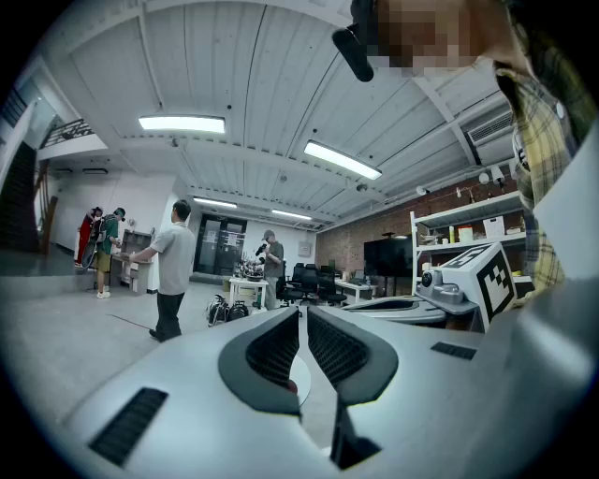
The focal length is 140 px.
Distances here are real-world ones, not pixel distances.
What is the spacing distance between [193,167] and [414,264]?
4561 millimetres

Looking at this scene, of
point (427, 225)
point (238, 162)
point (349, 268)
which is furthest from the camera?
point (349, 268)

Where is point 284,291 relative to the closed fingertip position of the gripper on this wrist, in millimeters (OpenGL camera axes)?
(-348, -1057, -2721)

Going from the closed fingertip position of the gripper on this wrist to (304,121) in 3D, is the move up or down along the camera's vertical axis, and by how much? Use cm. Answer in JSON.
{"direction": "up", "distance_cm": 158.6}

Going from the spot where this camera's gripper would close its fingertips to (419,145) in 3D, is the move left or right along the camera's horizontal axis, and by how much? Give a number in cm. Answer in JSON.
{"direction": "right", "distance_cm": 175.2}

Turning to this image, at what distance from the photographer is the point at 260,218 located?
5026 mm

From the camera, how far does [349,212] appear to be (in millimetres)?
4490

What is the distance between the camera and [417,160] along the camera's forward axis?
1.794m

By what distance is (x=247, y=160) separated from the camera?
83.57 inches

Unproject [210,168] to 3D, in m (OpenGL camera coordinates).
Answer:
(-2.010, 1.539, -2.612)

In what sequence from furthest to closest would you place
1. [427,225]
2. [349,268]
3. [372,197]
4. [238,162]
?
[349,268] → [372,197] → [238,162] → [427,225]

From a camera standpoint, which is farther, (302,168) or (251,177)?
(251,177)

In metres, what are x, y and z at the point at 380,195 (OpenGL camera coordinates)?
(1.877, 1.032, -3.015)

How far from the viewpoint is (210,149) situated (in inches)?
71.71

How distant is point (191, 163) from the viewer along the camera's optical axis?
235.3 centimetres

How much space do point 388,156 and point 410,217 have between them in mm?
1313

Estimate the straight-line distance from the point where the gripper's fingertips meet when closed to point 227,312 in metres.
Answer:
2.211

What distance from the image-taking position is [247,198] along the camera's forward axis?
3924 millimetres

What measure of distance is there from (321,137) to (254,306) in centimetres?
261.4

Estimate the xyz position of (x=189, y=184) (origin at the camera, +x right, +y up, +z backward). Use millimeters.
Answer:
(-3125, 1506, -3202)

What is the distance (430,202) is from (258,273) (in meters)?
3.363

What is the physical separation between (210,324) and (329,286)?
2513 millimetres

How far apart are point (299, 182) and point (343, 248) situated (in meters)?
2.499

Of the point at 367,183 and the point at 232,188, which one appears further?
the point at 232,188

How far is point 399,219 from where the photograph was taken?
2.683 m

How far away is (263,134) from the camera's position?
70.10 inches

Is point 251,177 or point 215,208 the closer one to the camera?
point 251,177
